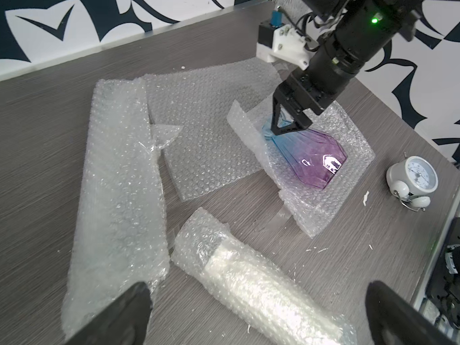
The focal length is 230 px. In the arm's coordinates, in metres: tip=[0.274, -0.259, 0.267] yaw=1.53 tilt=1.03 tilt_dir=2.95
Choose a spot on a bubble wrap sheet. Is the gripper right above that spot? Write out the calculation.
Bubble wrap sheet: at (242, 279)
Where the gripper would land: (210, 308)
Offset right in the picture: about 0.031 m
Offset up in the picture: about 0.027 m
Picture right, in the arm's axes = (cos(yaw), sin(yaw)) = (cos(1.53), sin(1.53)) = (0.041, 0.999)
Picture up, in the arm's axes = (-sin(yaw), cos(yaw)) = (-0.999, 0.041)
Move = offset right * picture right + offset up * picture up = 0.031 * (0.041, 0.999) + 0.027 * (-0.999, 0.041) = (-0.026, 0.032) m
Goal = tip + move = (0.274, -0.259) + (-0.026, 0.032) = (0.248, -0.227) m
Length of the move = sqrt((-0.026)^2 + 0.032^2) = 0.041 m
Lined up (within 0.02 m)? 0.041 >= 0.02, so no
